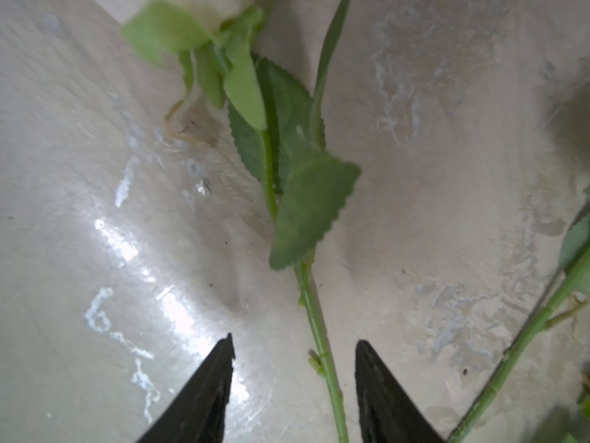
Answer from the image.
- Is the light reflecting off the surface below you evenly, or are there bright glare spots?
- Bright glare spots on the left
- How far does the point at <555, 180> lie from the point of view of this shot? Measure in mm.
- Approx. 126 mm
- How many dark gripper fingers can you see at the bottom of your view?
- Two
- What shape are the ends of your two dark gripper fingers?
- Pointed, tapering to tips
